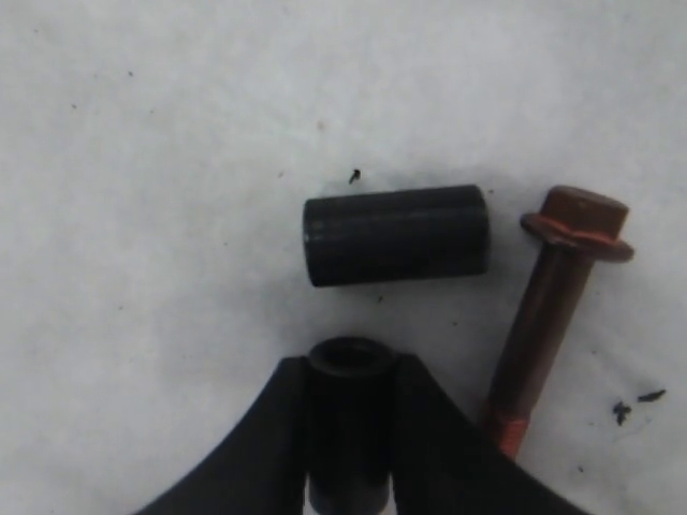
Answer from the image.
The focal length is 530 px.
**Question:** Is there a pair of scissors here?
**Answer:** No, there are no scissors in view.

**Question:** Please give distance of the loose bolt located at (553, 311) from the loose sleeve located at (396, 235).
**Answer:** 0.035 m

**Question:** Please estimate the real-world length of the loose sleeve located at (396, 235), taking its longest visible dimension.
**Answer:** 0.035 m

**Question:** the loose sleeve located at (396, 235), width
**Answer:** 0.017 m

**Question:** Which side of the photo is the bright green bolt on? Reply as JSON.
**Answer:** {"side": "right", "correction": "the bolt is reddish-brown, not bright green"}

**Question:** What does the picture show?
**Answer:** A dark gripper holds a black cylindrical part near a loose black cylinder and a reddish-brown flanged bolt on a pale, speckled surface.

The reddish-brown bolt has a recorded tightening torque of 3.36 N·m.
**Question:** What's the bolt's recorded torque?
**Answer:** 3.36 N·m

